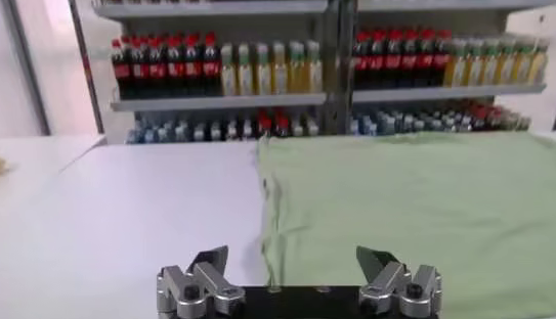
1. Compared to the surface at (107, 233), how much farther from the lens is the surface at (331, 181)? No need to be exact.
4in.
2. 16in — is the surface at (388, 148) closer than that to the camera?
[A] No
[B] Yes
[A]
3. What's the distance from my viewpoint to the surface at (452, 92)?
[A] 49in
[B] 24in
[A]
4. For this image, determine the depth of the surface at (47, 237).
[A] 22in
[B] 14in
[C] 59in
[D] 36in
[B]
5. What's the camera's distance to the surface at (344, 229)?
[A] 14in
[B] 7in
[A]
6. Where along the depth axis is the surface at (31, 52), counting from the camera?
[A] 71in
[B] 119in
[A]
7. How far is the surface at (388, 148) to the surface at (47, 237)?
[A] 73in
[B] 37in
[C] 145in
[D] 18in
[D]
